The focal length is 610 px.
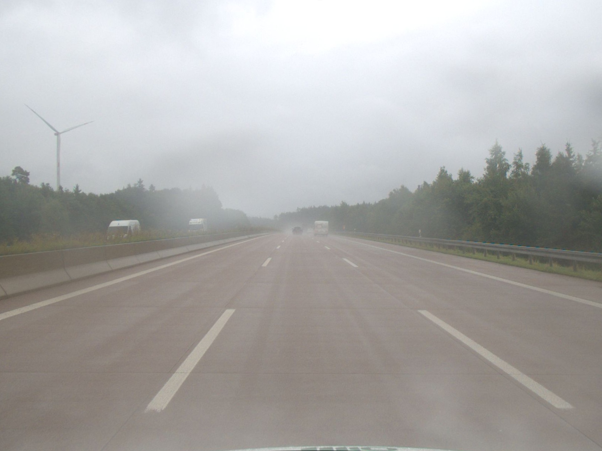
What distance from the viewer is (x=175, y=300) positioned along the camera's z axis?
40.4ft

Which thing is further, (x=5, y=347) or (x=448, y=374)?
(x=5, y=347)

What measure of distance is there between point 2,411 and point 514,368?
5009 mm

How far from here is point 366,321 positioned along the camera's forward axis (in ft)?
32.1

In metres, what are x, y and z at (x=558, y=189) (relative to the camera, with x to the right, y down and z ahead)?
(24.78, -3.33, 57.84)

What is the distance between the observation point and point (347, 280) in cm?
1727

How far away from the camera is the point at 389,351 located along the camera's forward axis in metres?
7.44

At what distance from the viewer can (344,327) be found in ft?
30.4

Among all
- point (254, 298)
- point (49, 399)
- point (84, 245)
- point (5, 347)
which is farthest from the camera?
point (84, 245)

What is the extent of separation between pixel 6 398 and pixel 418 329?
562 centimetres

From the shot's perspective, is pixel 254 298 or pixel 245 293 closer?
pixel 254 298

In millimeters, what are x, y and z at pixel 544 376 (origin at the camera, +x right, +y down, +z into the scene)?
(2556, 1504, 6309)

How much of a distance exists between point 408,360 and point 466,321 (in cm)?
322

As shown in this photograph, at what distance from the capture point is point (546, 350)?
763cm

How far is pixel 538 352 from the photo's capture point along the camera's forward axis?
7.39m

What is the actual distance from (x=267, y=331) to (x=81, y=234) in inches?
501

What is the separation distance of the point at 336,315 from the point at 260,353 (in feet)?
9.89

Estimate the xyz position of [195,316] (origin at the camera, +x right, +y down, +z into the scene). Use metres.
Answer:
(-1.79, 1.46, 10.31)

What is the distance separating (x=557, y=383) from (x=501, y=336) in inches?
98.7

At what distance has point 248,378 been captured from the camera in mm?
6156

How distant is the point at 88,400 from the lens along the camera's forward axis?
548 cm

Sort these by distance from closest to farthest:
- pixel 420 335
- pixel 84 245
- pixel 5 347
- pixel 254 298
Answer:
pixel 5 347 < pixel 420 335 < pixel 254 298 < pixel 84 245

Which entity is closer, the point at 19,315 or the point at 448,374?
the point at 448,374
